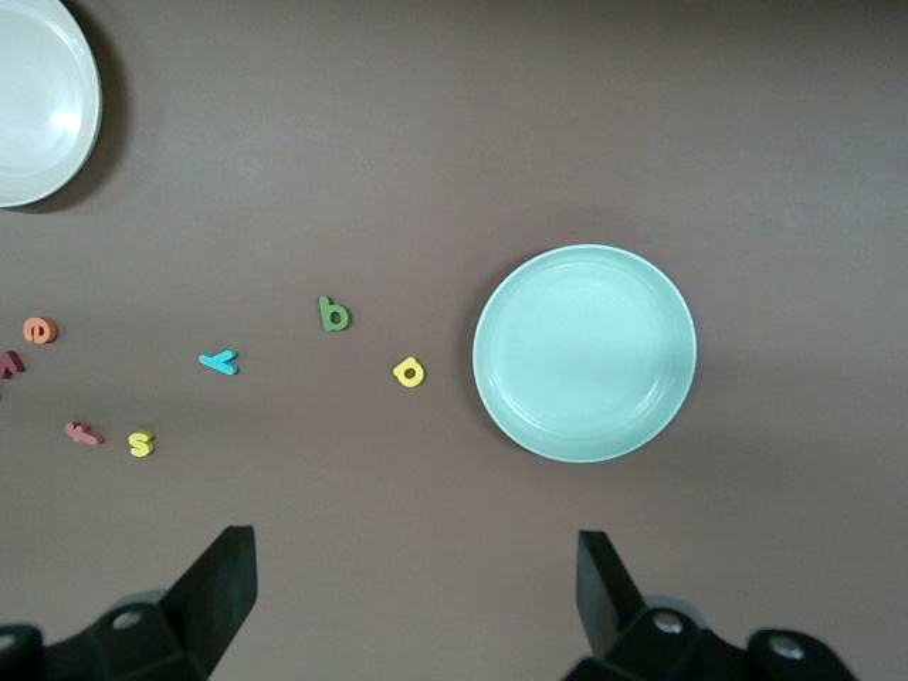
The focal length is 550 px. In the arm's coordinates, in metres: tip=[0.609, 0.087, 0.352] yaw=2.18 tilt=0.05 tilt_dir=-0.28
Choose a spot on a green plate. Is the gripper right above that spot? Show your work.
Green plate: pixel (585, 351)
Where the gripper would land: (458, 349)
Offset right in the image ≈ 0.117 m
Offset up in the image ≈ -0.001 m
Image right, in the arm's axes = (cos(yaw), sin(yaw)) = (cos(2.18), sin(2.18)) = (-0.572, 0.820)
Image up, in the arm's axes = (-sin(yaw), cos(yaw)) = (-0.820, -0.572)
Move = offset right · image right + offset up · image up = 0.117 · (-0.572, 0.820) + (-0.001) · (-0.820, -0.572) = (-0.066, 0.097) m
Goal = tip + move = (0.609, 0.087) + (-0.066, 0.097) = (0.543, 0.184) m
Length of the move = √((-0.066)² + 0.097²) = 0.117 m
Lined up (within 0.02 m)? 0.117 ≥ 0.02, so no
